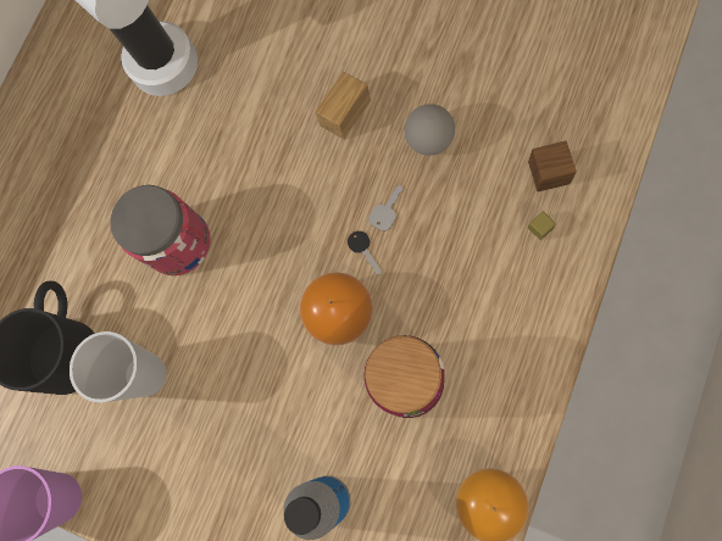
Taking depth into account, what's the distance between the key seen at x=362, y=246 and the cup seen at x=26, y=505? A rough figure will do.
I get 46 cm.
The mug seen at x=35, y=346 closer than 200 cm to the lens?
Yes
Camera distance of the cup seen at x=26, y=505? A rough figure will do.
Close to 73 cm.
